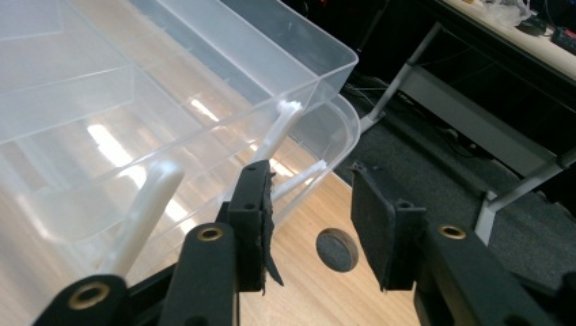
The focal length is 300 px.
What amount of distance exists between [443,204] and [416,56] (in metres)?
0.71

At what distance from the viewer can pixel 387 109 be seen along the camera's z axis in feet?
5.88

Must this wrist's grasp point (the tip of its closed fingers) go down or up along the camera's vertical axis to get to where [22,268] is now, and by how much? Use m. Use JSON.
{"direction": "down", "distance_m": 0.068}

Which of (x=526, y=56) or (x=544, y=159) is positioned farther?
(x=544, y=159)

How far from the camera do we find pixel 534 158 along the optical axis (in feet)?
4.17

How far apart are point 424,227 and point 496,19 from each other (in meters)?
1.07

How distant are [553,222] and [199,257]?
85.52 inches

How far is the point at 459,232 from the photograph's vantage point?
0.07 m

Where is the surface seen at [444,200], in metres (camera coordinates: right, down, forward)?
(0.774, 0.178, 1.435)

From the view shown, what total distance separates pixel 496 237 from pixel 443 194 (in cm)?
29.7

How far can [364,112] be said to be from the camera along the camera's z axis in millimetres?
1700

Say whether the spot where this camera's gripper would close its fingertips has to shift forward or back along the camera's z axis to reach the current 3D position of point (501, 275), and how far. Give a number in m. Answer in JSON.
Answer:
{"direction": "back", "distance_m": 0.056}

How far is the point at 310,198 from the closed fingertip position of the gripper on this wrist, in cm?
23.5

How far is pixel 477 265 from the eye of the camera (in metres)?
0.06

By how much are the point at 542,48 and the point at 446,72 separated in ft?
2.26

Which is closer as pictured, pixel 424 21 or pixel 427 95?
pixel 427 95

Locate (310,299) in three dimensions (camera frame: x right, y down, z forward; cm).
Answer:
(2.2, 12.4, 27.0)

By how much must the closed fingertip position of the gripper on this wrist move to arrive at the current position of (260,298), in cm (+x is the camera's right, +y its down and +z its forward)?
(-3.2, 10.9, 14.4)

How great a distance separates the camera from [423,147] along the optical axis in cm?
166.6

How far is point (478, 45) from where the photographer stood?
74.4 centimetres

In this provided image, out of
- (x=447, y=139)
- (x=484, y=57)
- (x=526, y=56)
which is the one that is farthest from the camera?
(x=447, y=139)

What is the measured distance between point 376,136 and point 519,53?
2.913ft

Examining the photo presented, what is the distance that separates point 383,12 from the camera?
1662 mm

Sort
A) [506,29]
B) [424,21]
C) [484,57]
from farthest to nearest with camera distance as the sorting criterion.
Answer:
[424,21]
[484,57]
[506,29]

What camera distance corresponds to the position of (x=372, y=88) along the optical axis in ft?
6.01

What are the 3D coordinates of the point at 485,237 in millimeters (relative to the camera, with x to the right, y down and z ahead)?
(899, 330, 1321)

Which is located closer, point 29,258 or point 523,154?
point 29,258
